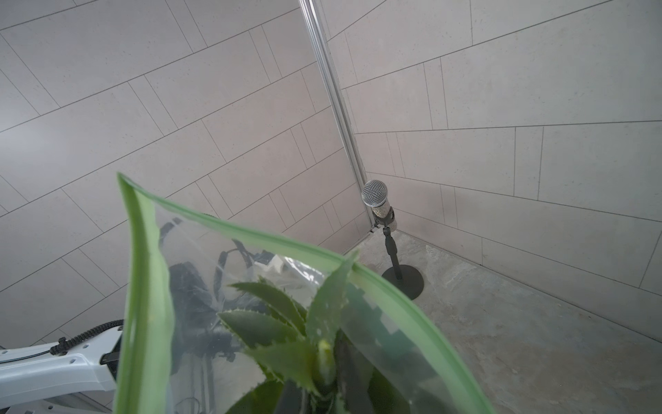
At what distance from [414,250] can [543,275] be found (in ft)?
0.99

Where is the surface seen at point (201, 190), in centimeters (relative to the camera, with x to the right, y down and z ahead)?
(-33.0, -7.5, 64.0)

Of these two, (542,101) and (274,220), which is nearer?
(542,101)

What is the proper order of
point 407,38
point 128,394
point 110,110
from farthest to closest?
point 110,110
point 407,38
point 128,394

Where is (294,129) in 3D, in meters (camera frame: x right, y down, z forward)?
(-0.081, -0.257, 0.715)

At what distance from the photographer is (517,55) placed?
1.105 ft

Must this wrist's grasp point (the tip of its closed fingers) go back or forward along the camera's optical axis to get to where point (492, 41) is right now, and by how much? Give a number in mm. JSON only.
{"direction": "forward", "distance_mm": 256}

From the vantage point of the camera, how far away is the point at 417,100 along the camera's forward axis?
511 mm

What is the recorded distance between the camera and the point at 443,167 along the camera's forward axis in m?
0.55

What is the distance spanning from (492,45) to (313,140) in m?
0.49

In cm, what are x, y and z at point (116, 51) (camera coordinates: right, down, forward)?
(-43.6, -33.7, 49.6)

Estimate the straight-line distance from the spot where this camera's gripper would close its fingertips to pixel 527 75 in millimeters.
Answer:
462

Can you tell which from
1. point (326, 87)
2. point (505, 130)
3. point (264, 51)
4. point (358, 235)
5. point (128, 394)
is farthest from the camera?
point (358, 235)

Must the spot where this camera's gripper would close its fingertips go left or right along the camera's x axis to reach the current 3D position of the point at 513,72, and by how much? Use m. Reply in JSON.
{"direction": "right", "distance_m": 0.291}

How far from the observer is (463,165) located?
0.51 metres

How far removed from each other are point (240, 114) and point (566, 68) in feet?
2.11

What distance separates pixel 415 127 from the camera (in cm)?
55.6

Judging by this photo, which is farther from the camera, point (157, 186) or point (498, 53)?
point (157, 186)

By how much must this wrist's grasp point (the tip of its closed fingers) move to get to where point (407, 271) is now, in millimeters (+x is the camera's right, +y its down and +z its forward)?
(244, 87, 558)

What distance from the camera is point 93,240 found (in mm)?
561

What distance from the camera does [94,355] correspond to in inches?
11.96

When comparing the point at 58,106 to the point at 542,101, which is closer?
the point at 542,101

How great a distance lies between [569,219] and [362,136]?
0.52m

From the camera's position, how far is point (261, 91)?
64.4 centimetres

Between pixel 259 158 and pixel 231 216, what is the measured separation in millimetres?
183

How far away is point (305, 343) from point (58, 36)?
0.73 meters

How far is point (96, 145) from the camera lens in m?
0.52
